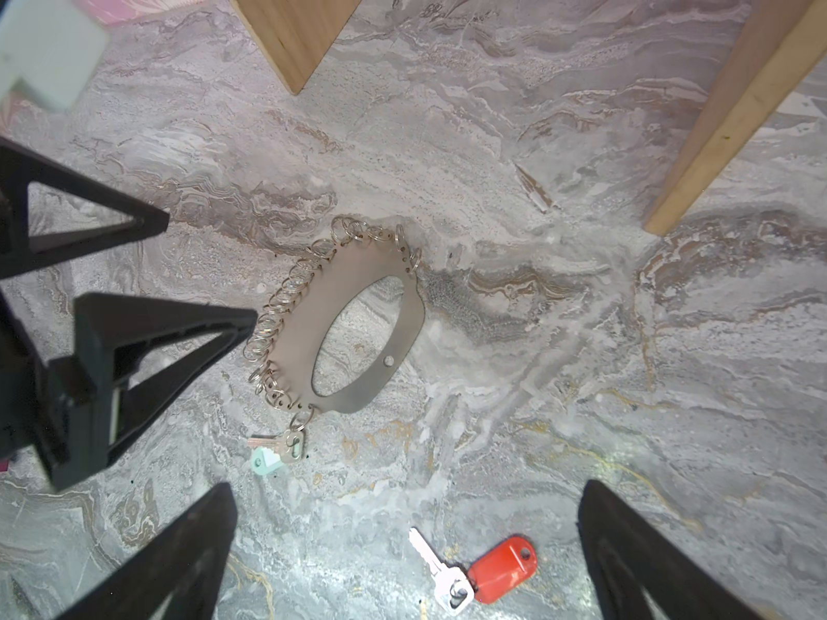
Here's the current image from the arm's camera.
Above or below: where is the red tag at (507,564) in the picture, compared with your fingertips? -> In the picture, the red tag at (507,564) is below the fingertips.
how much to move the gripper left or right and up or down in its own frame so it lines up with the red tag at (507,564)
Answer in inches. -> It's 3 in right and 6 in down.
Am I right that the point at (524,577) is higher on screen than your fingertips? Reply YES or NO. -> NO.
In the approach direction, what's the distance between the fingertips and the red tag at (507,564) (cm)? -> About 7 cm.
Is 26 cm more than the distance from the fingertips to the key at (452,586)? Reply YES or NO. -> YES.
